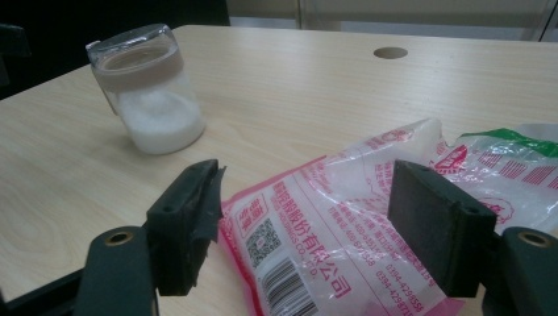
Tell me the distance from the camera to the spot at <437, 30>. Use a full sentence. The camera depth at the spot at <437, 30> is 1.483 m.
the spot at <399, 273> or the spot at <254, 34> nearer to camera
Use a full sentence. Out of the spot at <399, 273> and the spot at <254, 34>, closest to the camera is the spot at <399, 273>.
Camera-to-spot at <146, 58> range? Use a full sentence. From where the picture was taken, the spot at <146, 58> is about 0.277 m away.
